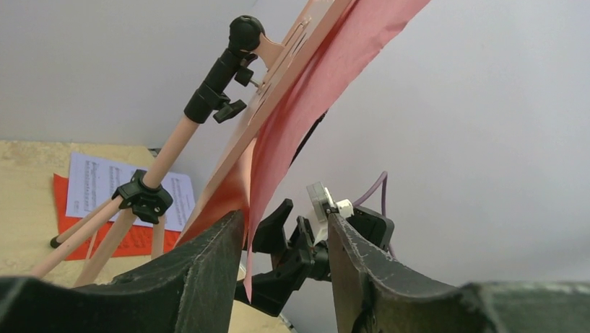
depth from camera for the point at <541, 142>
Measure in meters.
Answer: 0.565 m
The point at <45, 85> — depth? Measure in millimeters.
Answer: 628 mm
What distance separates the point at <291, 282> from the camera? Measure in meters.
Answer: 0.391 m
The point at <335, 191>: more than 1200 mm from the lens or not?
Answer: Nope
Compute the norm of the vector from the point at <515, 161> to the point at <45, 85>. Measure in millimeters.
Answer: 937 mm
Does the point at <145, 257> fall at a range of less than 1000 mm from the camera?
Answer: Yep
